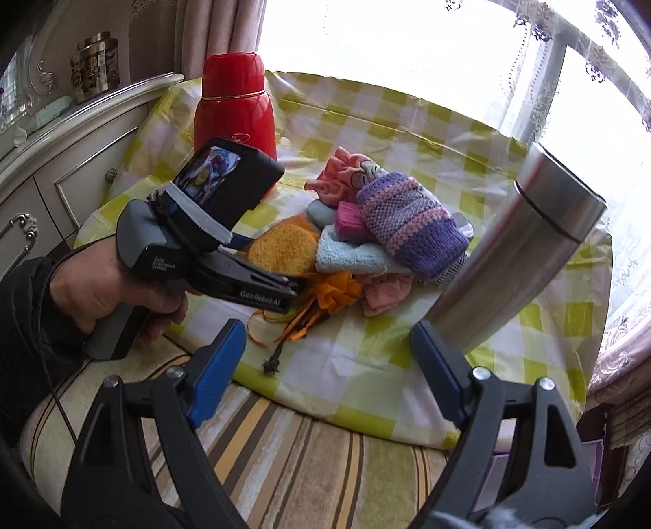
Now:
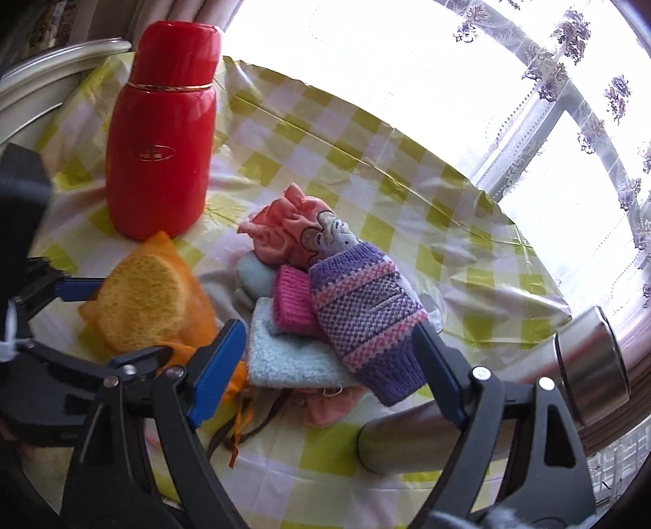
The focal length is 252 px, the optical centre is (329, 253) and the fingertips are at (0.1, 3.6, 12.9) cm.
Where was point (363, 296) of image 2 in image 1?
[395, 202]
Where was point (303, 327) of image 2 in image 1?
[356, 231]
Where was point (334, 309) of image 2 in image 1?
[376, 213]
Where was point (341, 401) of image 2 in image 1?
[390, 287]
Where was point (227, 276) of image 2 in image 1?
[301, 218]
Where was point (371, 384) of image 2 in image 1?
[407, 262]
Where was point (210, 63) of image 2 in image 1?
[260, 76]
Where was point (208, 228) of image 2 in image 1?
[281, 194]
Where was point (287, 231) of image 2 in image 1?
[341, 180]
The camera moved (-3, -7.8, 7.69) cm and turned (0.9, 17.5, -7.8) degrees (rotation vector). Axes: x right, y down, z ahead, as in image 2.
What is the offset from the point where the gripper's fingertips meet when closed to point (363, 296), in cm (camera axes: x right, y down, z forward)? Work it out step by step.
Match in image 1: (395, 202)
Lens distortion: small
With the camera's turn undone = (395, 202) rotated by (-0.9, -17.5, 7.8) degrees = (322, 212)
Shift in y = 212 − 296 = -84 px
Pixels from centre = 212 − 253 = -41 px
Depth = (focal length × move down − pixels from centre × move ahead) ÷ shift = (252 × (-7.8) − (-41) × 7.69) ÷ (-84) = (-1965.6 − (-315.29)) ÷ (-84) = -1650.31 ÷ (-84) = 19.6 cm
Right of the camera ≈ 2.8 cm
Down from the camera ≈ 3.5 cm
From the fingertips = (right, down, depth) − fingertips = (2.8, 3.5, 19.6) − (0.1, 3.6, 12.9) = (2.7, -0.1, 6.7) cm
If I closed now, would that point be between the fingertips? no
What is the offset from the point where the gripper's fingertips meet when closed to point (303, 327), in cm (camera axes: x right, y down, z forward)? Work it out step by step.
Match in image 1: (356, 231)
Lens distortion: small
With the camera's turn undone = (356, 231) rotated by (-0.9, -17.5, 7.8) degrees = (281, 233)
Shift in y = 233 − 327 = -94 px
Pixels from centre = 233 − 253 = -20 px
Depth = (focal length × move down − pixels from centre × move ahead) ÷ shift = (252 × (-7.8) − (-20) × 7.69) ÷ (-94) = (-1965.6 − (-153.8)) ÷ (-94) = -1811.8 ÷ (-94) = 19.3 cm
Right of the camera ≈ -2.1 cm
Down from the camera ≈ 6.0 cm
From the fingertips = (right, down, depth) − fingertips = (-2.1, 6.0, 19.3) − (0.1, 3.6, 12.9) = (-2.2, 2.4, 6.4) cm
If I closed now, would that point be between the fingertips? no
